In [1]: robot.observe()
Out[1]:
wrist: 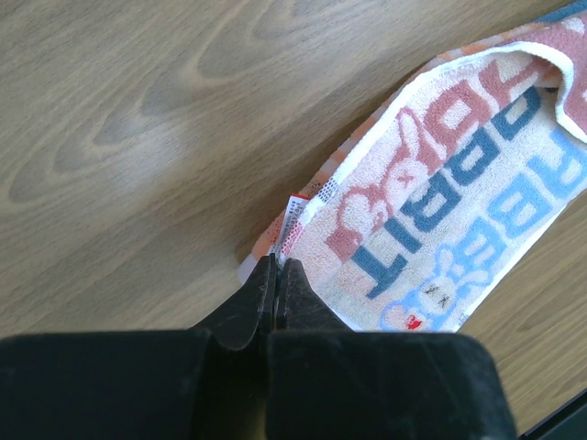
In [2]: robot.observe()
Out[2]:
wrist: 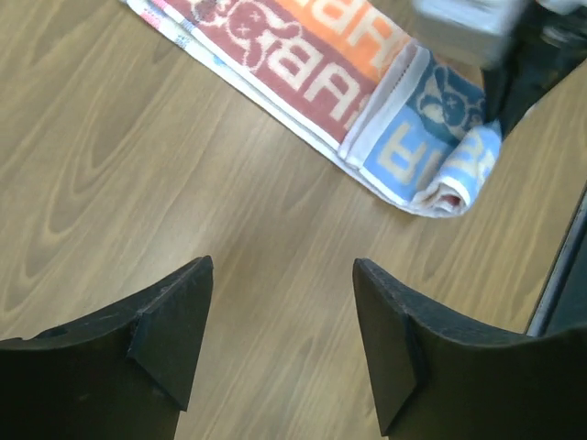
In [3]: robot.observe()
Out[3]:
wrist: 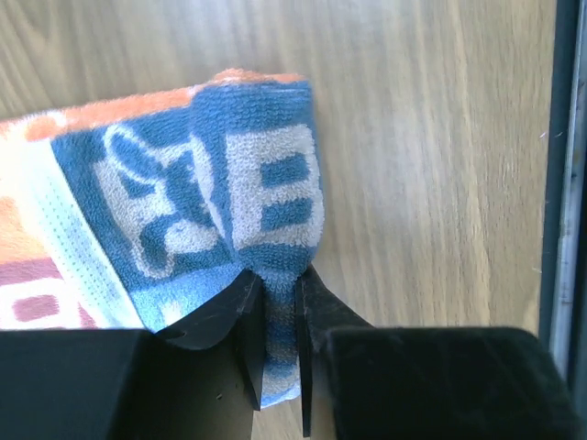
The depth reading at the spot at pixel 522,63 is 13.5 cm.
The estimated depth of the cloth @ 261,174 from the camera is 11.5 cm.
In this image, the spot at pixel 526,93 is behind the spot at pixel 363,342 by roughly 10.6 cm.
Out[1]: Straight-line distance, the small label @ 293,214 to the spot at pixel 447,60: 12.2 cm.
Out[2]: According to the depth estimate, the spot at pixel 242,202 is 28.8 cm from the camera.
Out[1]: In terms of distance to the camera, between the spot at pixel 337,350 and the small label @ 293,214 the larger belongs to the small label @ 293,214.
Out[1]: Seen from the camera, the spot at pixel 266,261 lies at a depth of 13.5 cm.
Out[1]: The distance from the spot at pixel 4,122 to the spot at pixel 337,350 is 20.3 cm.
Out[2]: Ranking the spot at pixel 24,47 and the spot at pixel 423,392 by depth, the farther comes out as the spot at pixel 24,47.
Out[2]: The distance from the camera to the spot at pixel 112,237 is 27.0 cm.
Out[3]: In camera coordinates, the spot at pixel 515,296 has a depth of 17.0 cm.
